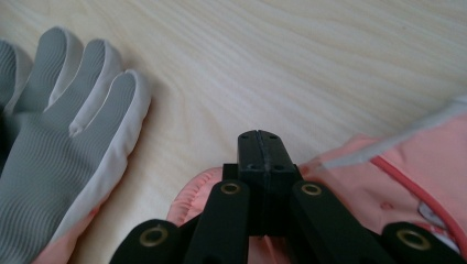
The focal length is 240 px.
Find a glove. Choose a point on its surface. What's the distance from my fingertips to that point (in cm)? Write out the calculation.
Where the fingertips would meet: pixel (252, 145), depth ~ 11.2 cm
Glove: pixel (75, 103), depth ~ 14.5 cm
Forward = object depth - fingertip depth = 14.5 - 11.2 = 3.3 cm
Right of the fingertips ~ -10.5 cm
Down from the fingertips ~ -2.4 cm
Straight-line distance = sqrt(forward**2 + right**2 + down**2) = sqrt(3.3**2 + (-10.5)**2 + (-2.4)**2) = 11.3 cm
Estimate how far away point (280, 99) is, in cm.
15.8
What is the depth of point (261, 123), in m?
0.154
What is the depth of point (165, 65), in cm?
17.9
